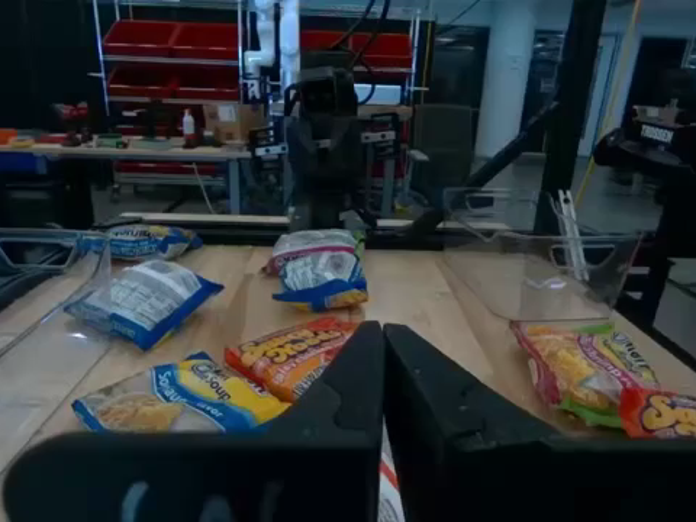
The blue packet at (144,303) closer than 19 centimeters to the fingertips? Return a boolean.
False
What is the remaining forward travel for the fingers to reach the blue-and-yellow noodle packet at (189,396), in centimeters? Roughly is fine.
18 centimeters from the fingertips.
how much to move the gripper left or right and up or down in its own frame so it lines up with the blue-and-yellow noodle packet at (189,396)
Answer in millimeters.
You'd move 122 millimeters left and 146 millimeters down.
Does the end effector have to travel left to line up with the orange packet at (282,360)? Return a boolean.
True
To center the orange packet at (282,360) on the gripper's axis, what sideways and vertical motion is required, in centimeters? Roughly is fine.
It's 6 centimeters left and 15 centimeters down.
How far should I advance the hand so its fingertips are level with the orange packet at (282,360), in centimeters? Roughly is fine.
24 centimeters ahead.
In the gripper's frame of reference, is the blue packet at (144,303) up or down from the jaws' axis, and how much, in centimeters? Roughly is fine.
The gripper should go 14 centimeters down.
